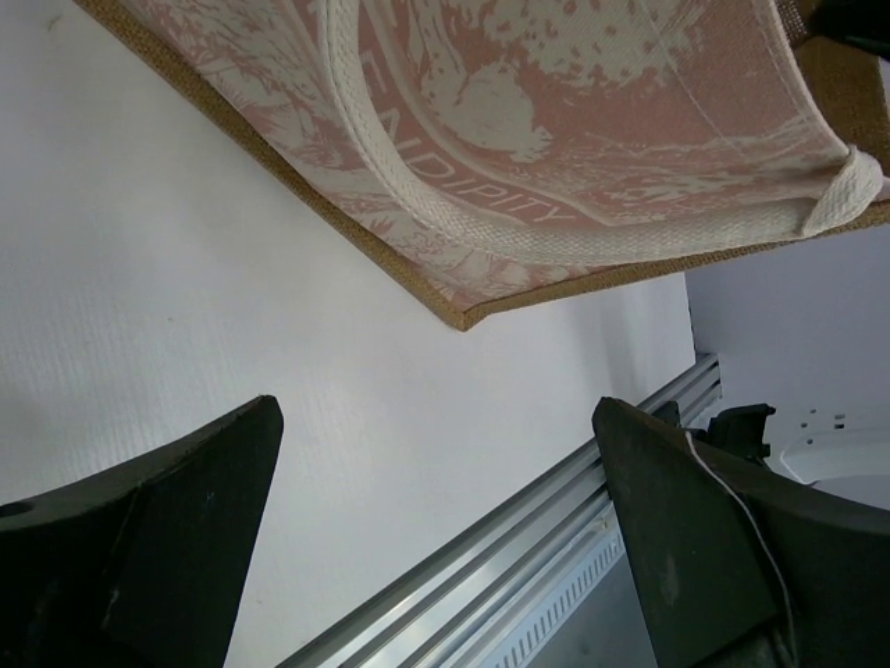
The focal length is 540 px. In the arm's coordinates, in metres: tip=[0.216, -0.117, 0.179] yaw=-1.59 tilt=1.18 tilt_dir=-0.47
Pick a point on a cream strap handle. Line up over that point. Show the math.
Cream strap handle: at (789, 219)
Spot straight below the gripper: (186, 403)
Gap right in the picture ≈ 0.107 m
Gap up in the picture ≈ 0.067 m
Picture right, in the arm's axes = (cos(yaw), sin(yaw)) = (cos(-1.59), sin(-1.59)) = (-0.019, -1.000)
Picture up, in the arm's axes = (-sin(yaw), cos(yaw)) = (1.000, -0.019)
Move = gap right × picture right + gap up × picture up = 0.107 × (-0.019, -1.000) + 0.067 × (1.000, -0.019) = (0.065, -0.108) m
Target = tip + move = (0.216, -0.117) + (0.065, -0.108) = (0.281, -0.225) m
Length of the move = √(0.065² + (-0.108)²) = 0.126 m
Lined up before the move (within 0.02 m)? 0.126 ≥ 0.02, so no
